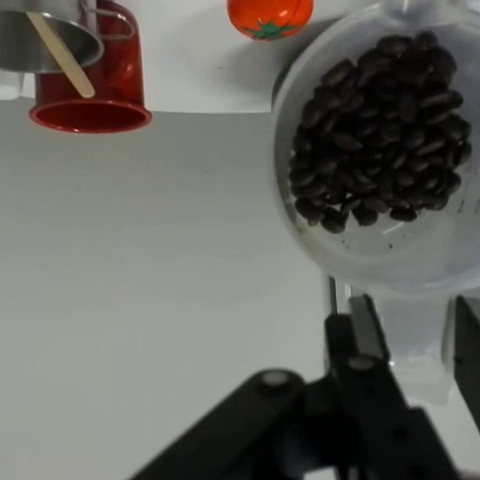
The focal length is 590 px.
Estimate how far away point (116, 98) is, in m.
0.438
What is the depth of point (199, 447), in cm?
9.9
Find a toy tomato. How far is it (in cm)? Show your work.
Location: (270, 6)
Edges: (227, 10), (312, 10)
Size in the image = 312 − 227 = 85 px
Real size ≈ 6.0 cm
Depth = focal length × real size / size in the image = 590 × 6.0 / 85 = 41.6 cm
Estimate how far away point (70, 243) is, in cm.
81.3
